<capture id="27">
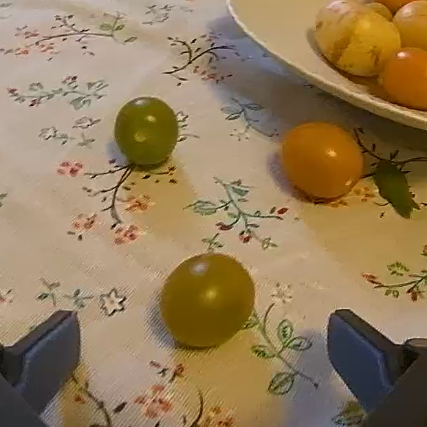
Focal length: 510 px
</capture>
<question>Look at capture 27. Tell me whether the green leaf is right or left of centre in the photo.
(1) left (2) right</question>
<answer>(2) right</answer>
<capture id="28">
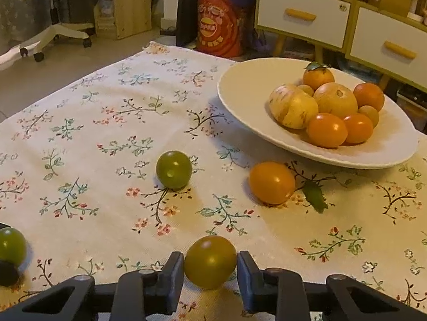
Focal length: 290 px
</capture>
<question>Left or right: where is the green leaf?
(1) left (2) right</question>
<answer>(2) right</answer>
